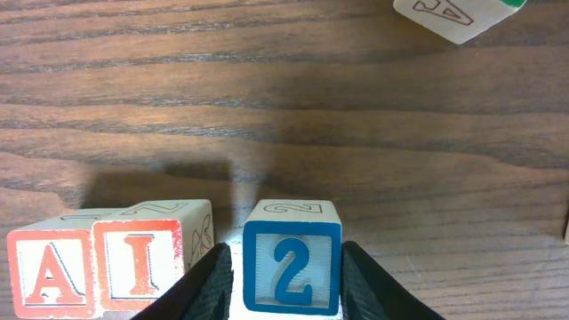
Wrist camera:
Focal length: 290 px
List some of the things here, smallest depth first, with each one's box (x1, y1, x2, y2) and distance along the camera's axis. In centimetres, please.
red letter block: [93, 200, 213, 311], 9.0 cm
red letter block: [7, 209, 116, 318], 9.2 cm

